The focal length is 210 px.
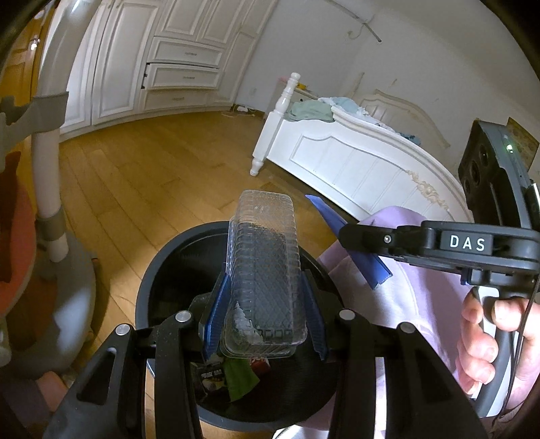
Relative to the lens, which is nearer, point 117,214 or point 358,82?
point 117,214

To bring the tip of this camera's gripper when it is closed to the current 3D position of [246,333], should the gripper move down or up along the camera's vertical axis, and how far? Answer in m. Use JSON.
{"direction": "down", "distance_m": 0.023}

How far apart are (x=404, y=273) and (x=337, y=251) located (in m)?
0.13

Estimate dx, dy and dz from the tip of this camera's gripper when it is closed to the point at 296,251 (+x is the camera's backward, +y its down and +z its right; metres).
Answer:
(-0.001, -0.018, 0.020)

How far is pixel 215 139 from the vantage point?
1.51m

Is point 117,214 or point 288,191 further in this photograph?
point 288,191

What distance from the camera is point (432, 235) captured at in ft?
0.27

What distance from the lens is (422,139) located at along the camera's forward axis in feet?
6.79

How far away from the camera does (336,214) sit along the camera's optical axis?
16.7 cm

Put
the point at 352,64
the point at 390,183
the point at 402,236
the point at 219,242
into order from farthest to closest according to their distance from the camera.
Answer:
the point at 352,64 > the point at 390,183 > the point at 219,242 > the point at 402,236

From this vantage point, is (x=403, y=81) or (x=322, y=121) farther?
(x=403, y=81)

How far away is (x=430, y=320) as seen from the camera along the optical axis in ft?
0.49

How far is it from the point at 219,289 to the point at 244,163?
1.38 m

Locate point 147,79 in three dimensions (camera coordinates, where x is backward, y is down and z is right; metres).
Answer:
(-1.145, -1.158, -0.928)

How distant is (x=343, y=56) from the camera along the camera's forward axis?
6.571 ft

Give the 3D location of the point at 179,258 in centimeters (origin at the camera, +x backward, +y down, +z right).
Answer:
(-23.6, 4.0, -10.4)

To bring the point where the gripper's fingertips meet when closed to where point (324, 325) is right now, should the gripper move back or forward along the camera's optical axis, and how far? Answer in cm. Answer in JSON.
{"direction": "back", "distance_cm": 5.6}

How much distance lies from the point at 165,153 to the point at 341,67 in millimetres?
2628

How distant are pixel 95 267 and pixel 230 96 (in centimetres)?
231.8

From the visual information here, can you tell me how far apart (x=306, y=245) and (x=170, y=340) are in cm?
99.9

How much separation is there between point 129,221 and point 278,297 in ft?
2.74

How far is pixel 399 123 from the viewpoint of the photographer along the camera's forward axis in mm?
2160

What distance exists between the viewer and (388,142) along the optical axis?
0.84m

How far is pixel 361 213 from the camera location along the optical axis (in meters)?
1.11

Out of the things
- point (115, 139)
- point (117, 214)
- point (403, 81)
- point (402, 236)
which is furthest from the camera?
point (403, 81)

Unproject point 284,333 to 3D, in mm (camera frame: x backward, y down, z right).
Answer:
(-101, 57, 10)

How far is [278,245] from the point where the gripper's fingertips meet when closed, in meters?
0.02
